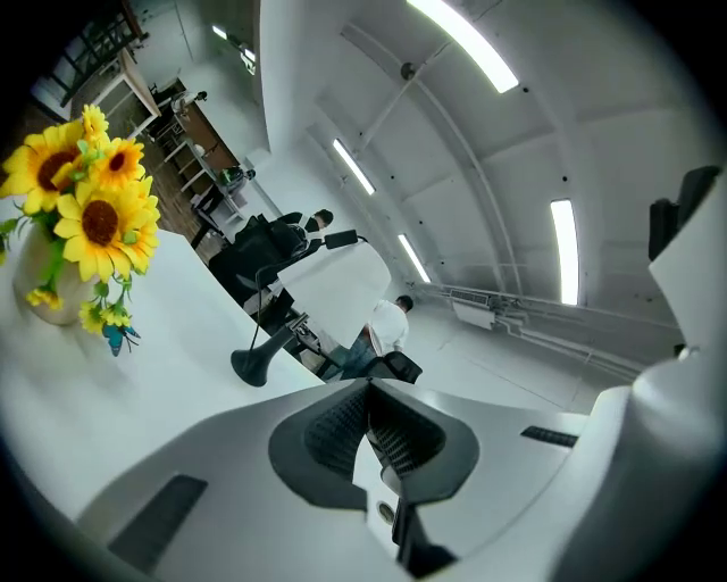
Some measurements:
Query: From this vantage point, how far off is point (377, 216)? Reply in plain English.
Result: Point (377, 216) lies at roughly 13.1 feet from the camera.
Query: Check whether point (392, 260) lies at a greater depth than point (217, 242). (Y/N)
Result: Y.
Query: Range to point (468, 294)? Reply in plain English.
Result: From the viewpoint of this photo, point (468, 294) is 10.1 feet away.
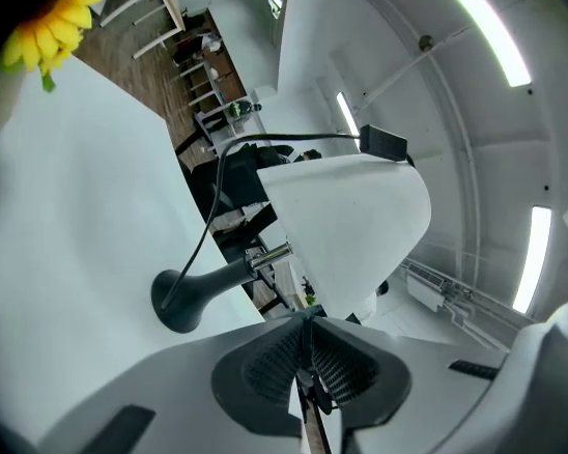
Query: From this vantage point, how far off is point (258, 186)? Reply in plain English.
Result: Point (258, 186) lies at roughly 3.8 feet from the camera.
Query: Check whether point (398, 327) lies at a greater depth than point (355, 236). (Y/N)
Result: Y.
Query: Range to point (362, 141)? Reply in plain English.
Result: From the viewpoint of this photo, point (362, 141) is 0.4 feet away.
